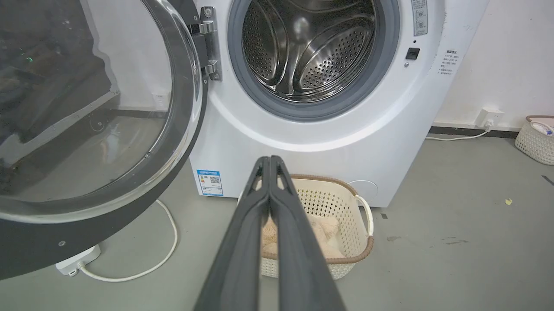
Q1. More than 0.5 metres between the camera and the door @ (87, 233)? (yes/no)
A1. no

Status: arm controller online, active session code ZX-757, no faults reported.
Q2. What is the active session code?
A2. ZX-757

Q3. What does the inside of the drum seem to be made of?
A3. Shiny metal, likely stainless steel

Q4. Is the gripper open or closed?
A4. Closed

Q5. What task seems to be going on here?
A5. Doing laundry

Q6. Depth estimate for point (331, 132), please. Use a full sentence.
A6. In camera coordinates, point (331, 132) has a depth of 0.536 metres.

